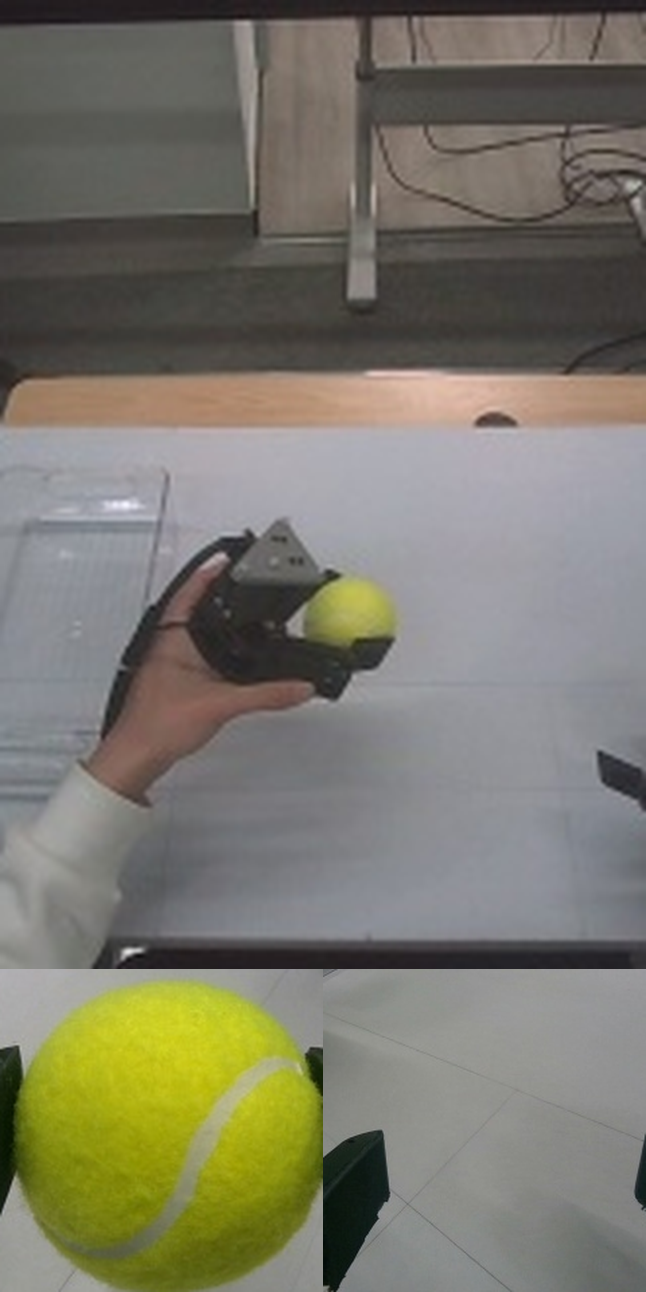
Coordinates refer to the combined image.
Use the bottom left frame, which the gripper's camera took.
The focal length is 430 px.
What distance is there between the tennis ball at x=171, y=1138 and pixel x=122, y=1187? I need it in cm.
Around 1.3 centimeters
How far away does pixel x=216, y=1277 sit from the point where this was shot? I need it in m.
Around 0.089 meters
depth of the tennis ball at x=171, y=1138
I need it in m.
Around 0.077 meters
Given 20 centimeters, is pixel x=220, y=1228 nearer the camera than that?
Yes
